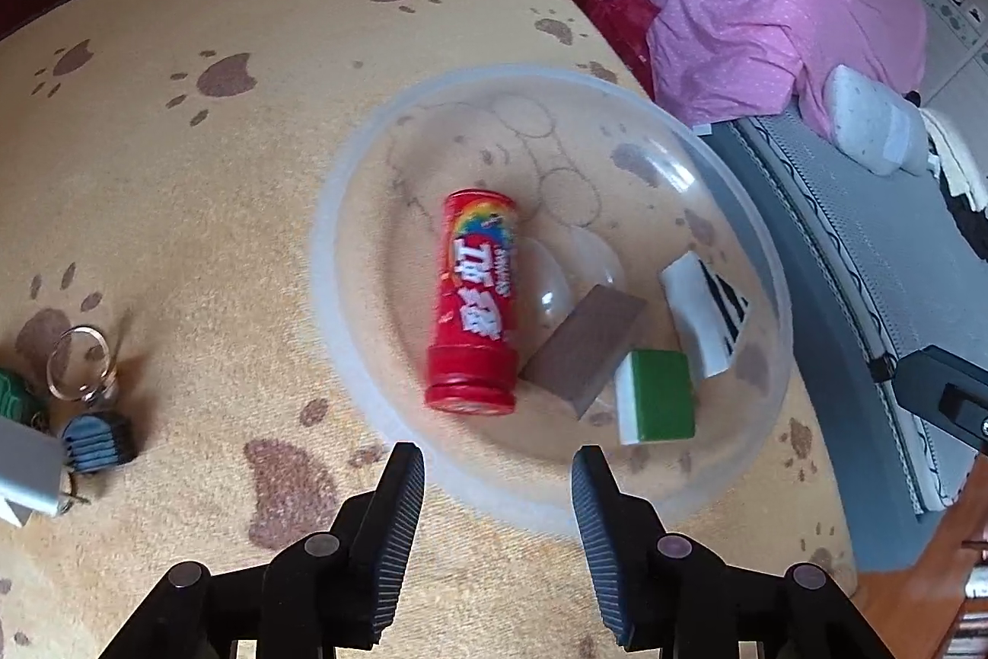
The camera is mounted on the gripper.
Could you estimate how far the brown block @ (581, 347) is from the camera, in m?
0.188 m
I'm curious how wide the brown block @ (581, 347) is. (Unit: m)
0.029 m
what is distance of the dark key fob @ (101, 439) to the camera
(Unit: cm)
13.0 cm
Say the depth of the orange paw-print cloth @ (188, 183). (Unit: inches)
7.5 in
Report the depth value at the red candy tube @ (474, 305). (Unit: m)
0.172 m
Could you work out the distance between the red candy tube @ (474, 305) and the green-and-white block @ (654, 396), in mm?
84 mm
